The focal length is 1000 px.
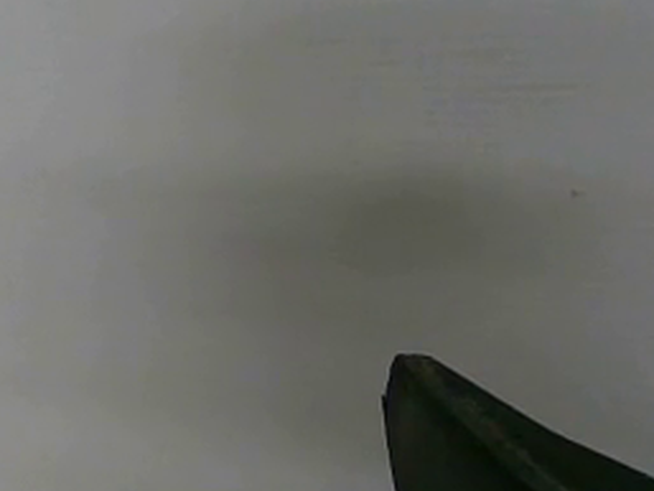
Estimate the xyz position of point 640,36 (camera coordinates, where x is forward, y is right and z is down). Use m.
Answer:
(0.252, 0.072, -0.049)

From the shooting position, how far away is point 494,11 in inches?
10.10

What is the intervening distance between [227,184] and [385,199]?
0.046 metres

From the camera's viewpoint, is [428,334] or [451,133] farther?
[428,334]

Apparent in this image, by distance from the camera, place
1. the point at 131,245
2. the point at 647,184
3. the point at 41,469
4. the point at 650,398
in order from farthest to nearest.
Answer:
1. the point at 41,469
2. the point at 131,245
3. the point at 650,398
4. the point at 647,184

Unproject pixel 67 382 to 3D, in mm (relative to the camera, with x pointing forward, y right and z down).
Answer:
(336, -89, 48)

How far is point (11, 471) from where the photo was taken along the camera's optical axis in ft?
1.181

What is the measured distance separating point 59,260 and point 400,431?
204mm

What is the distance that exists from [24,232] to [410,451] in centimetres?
21.4

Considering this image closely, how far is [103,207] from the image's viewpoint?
1.002ft

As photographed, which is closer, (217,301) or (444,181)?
(444,181)

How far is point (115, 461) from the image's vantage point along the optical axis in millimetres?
344

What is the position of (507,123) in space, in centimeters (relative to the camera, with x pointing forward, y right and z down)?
(26.7, 4.5, -3.1)

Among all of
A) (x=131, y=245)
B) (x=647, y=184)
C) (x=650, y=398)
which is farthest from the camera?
(x=131, y=245)

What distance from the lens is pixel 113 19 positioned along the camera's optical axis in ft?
0.920

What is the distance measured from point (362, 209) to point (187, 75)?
6.2 cm

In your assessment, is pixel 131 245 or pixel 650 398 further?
pixel 131 245

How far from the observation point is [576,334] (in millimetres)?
285

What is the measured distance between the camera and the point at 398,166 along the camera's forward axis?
0.278 metres

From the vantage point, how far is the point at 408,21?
0.262 m

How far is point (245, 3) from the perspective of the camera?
270 millimetres

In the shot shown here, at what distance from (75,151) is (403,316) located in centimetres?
11.0

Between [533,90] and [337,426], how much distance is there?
118 millimetres
